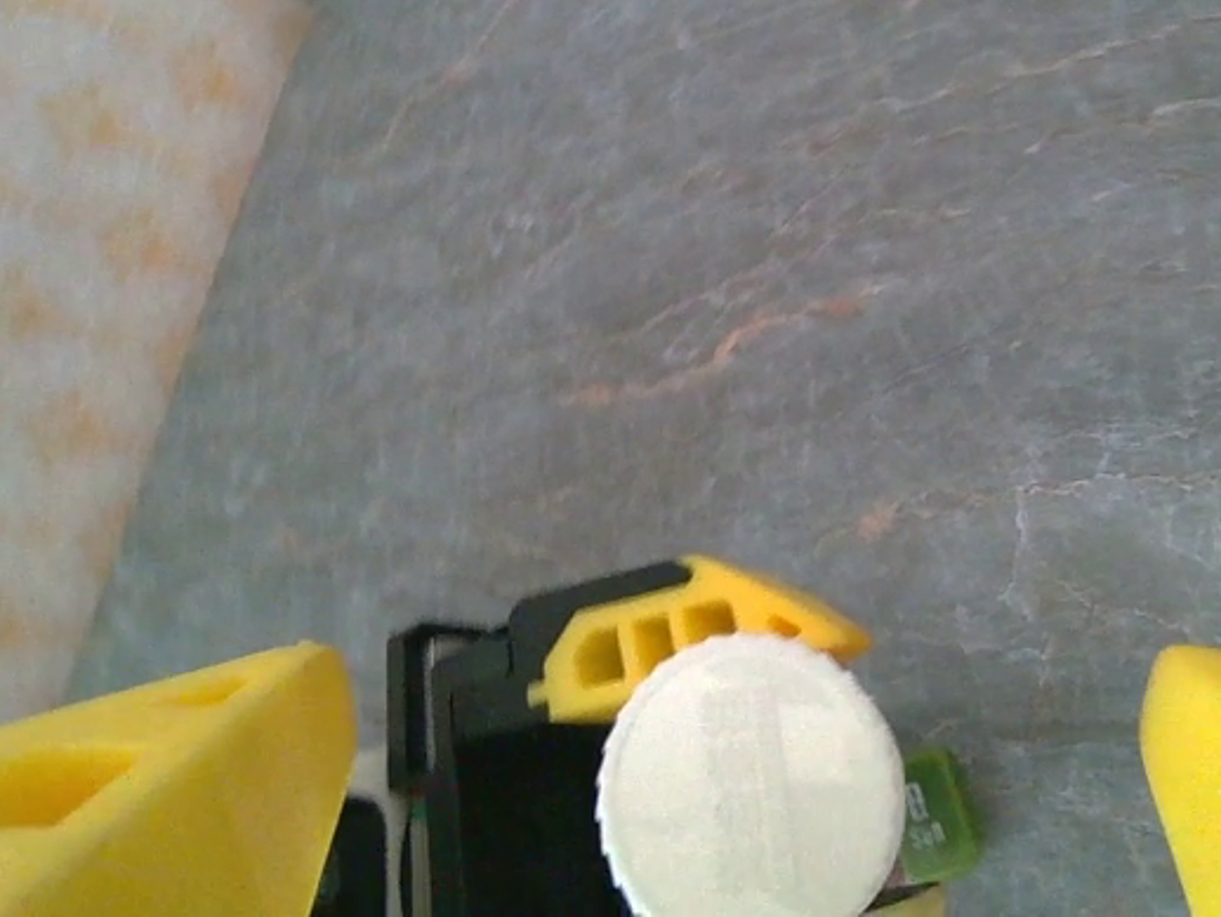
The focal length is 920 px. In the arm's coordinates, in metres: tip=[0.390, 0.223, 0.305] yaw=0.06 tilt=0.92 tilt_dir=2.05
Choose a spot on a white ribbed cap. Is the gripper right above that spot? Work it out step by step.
White ribbed cap: pixel (753, 764)
Spot straight below the gripper: (890, 690)
Gap right in the picture ≈ -0.017 m
Gap up in the picture ≈ -0.009 m
Picture right, in the arm's axes = (cos(yaw), sin(yaw)) = (cos(0.06), sin(0.06)) = (0.998, 0.060)
Picture up, in the arm's axes = (-sin(yaw), cos(yaw)) = (-0.060, 0.998)
Move = gap right × picture right + gap up × picture up = -0.017 × (0.998, 0.060) + (-0.009) × (-0.060, 0.998) = (-0.016, -0.010) m
Target = tip + move = (0.390, 0.223) + (-0.016, -0.010) = (0.374, 0.213) m
Length of the move = √((-0.016)² + (-0.010)²) = 0.019 m
Lined up (within 0.02 m)? 0.019 < 0.02, so yes
